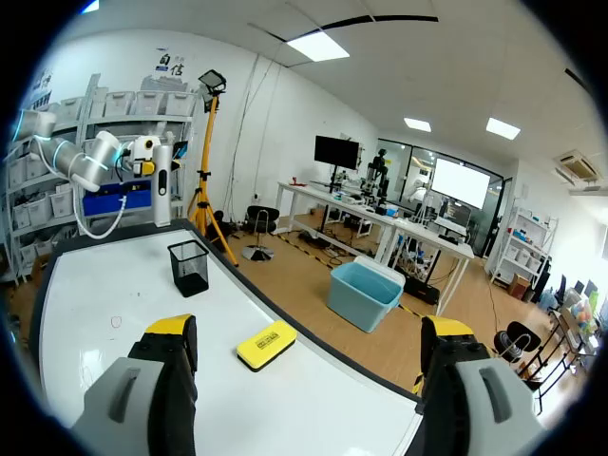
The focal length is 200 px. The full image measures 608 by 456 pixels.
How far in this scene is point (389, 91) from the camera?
2.665m

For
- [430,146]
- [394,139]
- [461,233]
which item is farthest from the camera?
[394,139]

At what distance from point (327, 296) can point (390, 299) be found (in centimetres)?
56.6

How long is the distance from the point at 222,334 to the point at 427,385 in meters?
0.356

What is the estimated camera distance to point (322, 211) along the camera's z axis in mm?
4370

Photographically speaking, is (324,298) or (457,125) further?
(457,125)

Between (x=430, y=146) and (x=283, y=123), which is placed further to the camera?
(x=430, y=146)

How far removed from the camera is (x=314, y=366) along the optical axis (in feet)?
0.953

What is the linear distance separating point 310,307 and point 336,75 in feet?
11.129

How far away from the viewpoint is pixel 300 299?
163.0 cm

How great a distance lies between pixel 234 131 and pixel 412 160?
4.794 meters

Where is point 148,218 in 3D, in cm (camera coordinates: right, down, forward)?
(-181.6, -16.6, 173.0)

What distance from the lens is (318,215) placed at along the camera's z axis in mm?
4327

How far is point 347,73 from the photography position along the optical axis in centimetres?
240.6

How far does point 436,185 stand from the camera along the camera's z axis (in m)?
1.716

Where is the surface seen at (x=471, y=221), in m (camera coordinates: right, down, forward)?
(4.333, -0.289, 4.034)

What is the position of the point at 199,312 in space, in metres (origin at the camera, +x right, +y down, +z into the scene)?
(-0.226, 0.163, 0.344)

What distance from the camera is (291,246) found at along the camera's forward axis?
2580 millimetres

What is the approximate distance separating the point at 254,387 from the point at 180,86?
8.299ft

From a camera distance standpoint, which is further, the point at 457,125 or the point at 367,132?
the point at 367,132

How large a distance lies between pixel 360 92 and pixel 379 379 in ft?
13.554

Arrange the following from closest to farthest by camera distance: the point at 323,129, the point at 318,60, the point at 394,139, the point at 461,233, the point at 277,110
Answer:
1. the point at 461,233
2. the point at 318,60
3. the point at 277,110
4. the point at 323,129
5. the point at 394,139

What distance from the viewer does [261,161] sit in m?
2.874
